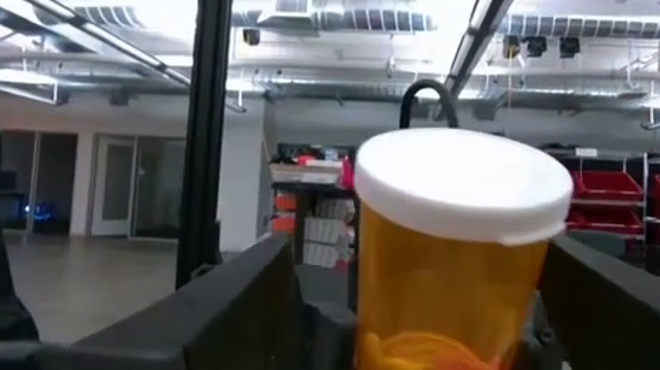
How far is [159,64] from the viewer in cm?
488.3

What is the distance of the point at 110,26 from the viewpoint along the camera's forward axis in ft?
13.988

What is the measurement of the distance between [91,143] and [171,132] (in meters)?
0.898

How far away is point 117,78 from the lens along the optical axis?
5.229 meters

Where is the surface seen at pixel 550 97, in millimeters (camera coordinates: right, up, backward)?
(2278, 909, -4540)

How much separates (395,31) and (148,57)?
2522 mm

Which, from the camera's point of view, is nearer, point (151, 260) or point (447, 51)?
point (447, 51)

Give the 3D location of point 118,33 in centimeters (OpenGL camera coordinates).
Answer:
(-196.2, 142.0, -440.3)

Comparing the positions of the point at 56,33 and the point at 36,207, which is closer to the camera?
the point at 56,33

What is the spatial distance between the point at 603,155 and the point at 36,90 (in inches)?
237.84

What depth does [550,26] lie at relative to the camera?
359.6 centimetres

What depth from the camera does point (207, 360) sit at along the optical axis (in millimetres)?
67

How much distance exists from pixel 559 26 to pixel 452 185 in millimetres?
4171

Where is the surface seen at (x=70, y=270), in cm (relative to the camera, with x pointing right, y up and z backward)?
(-241.1, -79.2, -450.5)

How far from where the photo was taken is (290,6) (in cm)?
359.0

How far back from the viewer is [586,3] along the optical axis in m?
3.548

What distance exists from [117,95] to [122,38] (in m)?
1.200

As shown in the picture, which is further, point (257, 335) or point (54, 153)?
point (54, 153)

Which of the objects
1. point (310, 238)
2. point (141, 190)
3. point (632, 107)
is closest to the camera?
point (310, 238)

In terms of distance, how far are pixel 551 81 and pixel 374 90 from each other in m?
1.816

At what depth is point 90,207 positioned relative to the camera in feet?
17.623

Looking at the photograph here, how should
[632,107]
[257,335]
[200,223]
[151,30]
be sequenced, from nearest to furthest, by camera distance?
[257,335] → [200,223] → [151,30] → [632,107]

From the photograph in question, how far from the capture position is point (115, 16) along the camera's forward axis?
3966mm
